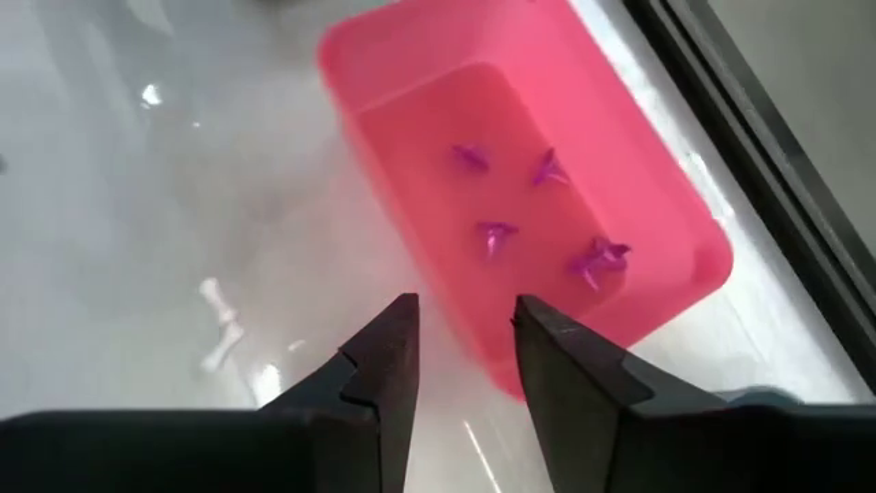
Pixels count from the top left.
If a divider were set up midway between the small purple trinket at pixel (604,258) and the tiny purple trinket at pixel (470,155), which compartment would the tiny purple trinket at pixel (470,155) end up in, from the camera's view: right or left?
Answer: left
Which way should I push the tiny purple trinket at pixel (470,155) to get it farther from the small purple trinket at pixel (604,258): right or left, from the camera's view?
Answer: left
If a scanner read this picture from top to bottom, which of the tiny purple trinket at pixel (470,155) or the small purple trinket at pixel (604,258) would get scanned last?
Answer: the small purple trinket
